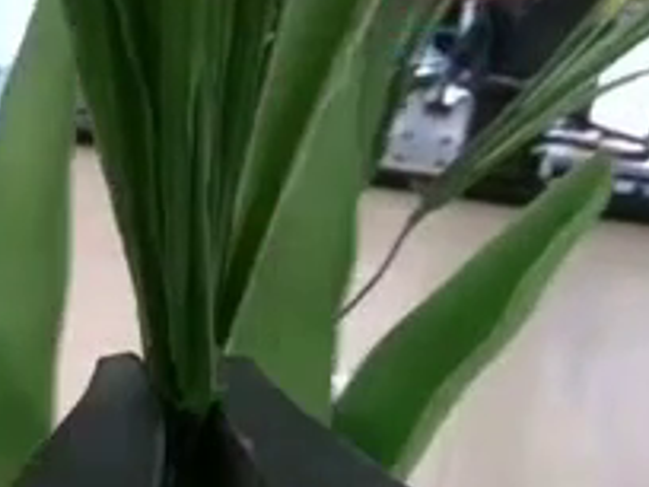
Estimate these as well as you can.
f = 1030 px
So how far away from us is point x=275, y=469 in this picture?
8.0 centimeters
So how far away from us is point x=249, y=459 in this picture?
8.2 centimeters
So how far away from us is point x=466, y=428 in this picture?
55.1 centimeters
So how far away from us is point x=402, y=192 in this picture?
79.5 centimeters
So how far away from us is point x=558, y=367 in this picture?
61.0 centimeters
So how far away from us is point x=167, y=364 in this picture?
9.8 centimeters
